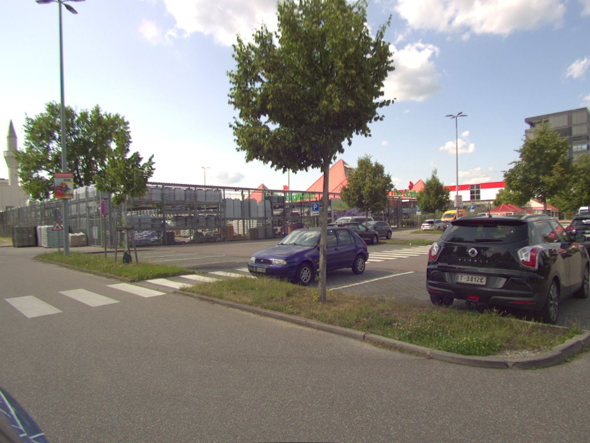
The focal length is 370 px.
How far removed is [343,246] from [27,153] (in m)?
68.8

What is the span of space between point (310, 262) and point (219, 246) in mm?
19452

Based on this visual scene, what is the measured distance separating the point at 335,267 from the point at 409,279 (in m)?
1.96

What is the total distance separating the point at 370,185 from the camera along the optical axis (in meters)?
24.2

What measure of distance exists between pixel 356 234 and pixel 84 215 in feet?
85.7

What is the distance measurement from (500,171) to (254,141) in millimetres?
16586

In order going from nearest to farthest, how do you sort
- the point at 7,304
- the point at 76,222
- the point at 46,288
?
the point at 7,304 → the point at 46,288 → the point at 76,222

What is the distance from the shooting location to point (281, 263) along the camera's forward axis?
8.71 meters

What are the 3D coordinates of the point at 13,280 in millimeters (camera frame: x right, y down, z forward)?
(-8573, 1734, 11322)

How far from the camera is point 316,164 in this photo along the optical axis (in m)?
6.55

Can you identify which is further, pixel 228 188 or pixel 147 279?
pixel 228 188

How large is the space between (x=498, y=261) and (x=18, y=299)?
935 cm

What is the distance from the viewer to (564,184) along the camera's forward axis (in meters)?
17.2

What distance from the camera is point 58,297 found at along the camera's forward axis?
8037mm

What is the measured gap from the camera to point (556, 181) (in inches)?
666

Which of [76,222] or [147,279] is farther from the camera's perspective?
[76,222]

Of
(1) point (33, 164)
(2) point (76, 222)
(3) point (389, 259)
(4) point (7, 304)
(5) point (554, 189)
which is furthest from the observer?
(1) point (33, 164)

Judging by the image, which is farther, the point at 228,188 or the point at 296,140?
the point at 228,188

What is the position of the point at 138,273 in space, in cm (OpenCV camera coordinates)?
(-443, 144, 1044)

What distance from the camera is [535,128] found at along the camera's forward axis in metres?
18.9

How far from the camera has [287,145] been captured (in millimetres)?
6373

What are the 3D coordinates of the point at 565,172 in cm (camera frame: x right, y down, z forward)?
(1303, -226, 1759)

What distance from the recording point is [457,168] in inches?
1536
